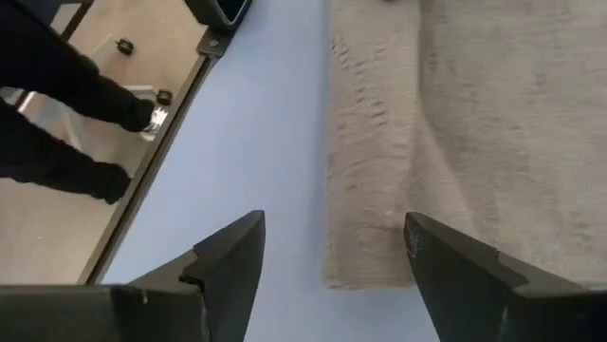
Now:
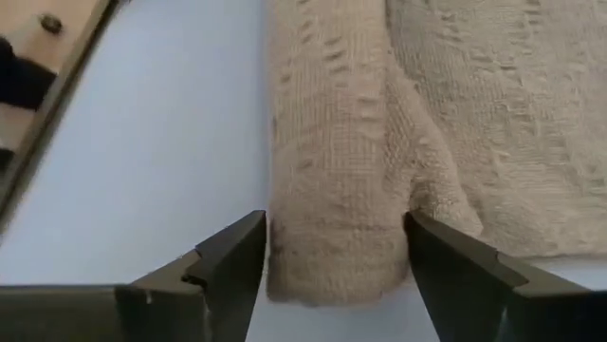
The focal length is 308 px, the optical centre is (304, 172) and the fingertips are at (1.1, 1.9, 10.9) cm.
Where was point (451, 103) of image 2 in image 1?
[466, 152]
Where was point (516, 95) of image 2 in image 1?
[518, 150]
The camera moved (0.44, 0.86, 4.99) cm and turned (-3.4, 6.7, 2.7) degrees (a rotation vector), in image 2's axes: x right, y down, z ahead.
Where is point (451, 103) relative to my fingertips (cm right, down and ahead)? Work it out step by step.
Same point in image 1: (466, 152)
Lens distortion: small
Without the rotation = (466, 152) rotated by (3.4, -6.7, -2.7) degrees = (422, 129)
Disparity in x = 422 - 451 = -29 px
Pixels from centre = 422 - 304 = 118 px
Depth = (focal length * move right - pixels from centre * move ahead) / disparity = (308 * 0.44 - 118 * 4.99) / (-29) = (135.52 - 588.82) / (-29) = -453.3 / (-29) = 15.6 cm
Right of the camera = (x - centre x) * depth / focal length = (451 - 304) * 15.6 / 308 = 7.4 cm
Down from the camera = (y - centre y) * depth / focal length = (103 - 172) * 15.6 / 308 = -3.5 cm
Offset = (right, down, depth) - fingertips = (7.4, -3.5, 15.6) - (1.1, 1.9, 10.9) = (6.3, -5.4, 4.7) cm
Is that point where the fingertips would close? no
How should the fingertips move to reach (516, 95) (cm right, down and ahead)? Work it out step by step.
Same point in image 1: (518, 150)
Lens distortion: small
Without the rotation = (518, 150) rotated by (3.4, -6.7, -2.7) degrees = (468, 125)
Disparity in x = 468 - 516 = -48 px
Pixels from centre = 468 - 304 = 164 px
Depth = (focal length * move right - pixels from centre * move ahead) / disparity = (308 * 0.44 - 164 * 4.99) / (-48) = (135.52 - 818.36) / (-48) = -682.84 / (-48) = 14.2 cm
Right of the camera = (x - centre x) * depth / focal length = (516 - 304) * 14.2 / 308 = 9.8 cm
Down from the camera = (y - centre y) * depth / focal length = (95 - 172) * 14.2 / 308 = -3.5 cm
Offset = (right, down, depth) - fingertips = (9.8, -3.5, 14.2) - (1.1, 1.9, 10.9) = (8.7, -5.4, 3.3) cm
Is that point where the fingertips would close? no
